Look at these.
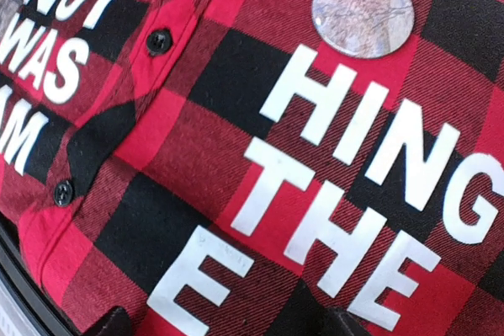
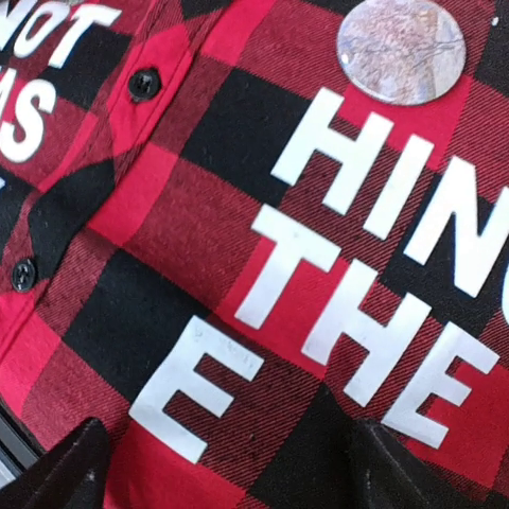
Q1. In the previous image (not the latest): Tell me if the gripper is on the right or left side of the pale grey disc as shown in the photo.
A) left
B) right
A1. A)

